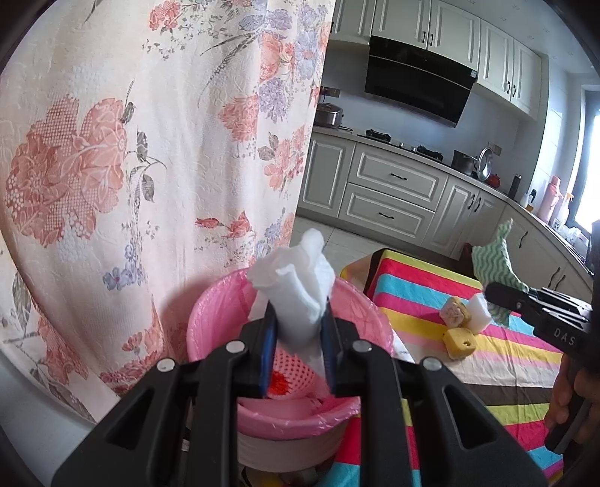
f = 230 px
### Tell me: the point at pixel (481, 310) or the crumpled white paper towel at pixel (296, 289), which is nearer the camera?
the crumpled white paper towel

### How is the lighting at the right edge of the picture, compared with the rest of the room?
The window at the right edge is very bright and washed out, while the rest of the room is more evenly lit.

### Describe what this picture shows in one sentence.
A black gripper holds a crumpled white tissue over a pink-lined bin, with a floral curtain on the left, a striped cloth on the right and a kitchen behind.

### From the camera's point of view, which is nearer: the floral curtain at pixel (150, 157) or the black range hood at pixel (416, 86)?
the floral curtain

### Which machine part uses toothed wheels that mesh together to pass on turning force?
gears

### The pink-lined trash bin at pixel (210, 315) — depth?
about 28.5 cm

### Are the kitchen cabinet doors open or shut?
shut

